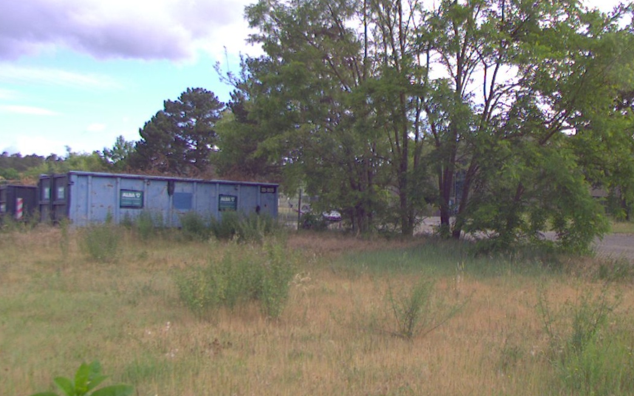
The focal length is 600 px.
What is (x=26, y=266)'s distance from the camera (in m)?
10.9

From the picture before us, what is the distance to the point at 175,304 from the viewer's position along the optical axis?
7522 millimetres

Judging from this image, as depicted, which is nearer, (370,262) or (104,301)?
(104,301)

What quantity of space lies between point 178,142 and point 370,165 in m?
67.6

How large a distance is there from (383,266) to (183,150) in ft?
228

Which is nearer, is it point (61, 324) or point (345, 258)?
point (61, 324)

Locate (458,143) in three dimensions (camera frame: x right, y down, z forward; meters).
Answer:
(3.40, -1.27, 14.28)

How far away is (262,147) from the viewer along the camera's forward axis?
15.1 meters

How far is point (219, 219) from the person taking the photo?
54.0 feet

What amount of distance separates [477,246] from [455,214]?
194 cm

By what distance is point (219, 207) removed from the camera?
18.5 metres

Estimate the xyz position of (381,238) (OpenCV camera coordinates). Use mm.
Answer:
(1578, 942, 14427)

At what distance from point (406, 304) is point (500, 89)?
9.93 meters

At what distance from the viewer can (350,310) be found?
791 centimetres

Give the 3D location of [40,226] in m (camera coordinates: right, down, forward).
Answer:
(-6.31, 0.64, 14.40)

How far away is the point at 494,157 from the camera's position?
14051 millimetres

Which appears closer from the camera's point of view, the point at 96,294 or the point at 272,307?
the point at 272,307

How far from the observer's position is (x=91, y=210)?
16196mm

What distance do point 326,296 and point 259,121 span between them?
27.7 feet

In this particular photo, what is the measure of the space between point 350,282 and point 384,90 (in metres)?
4.75

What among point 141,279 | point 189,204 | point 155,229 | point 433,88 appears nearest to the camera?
point 141,279

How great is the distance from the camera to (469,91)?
1427cm

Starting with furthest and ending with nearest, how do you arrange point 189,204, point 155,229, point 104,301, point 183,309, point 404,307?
point 189,204
point 155,229
point 104,301
point 183,309
point 404,307
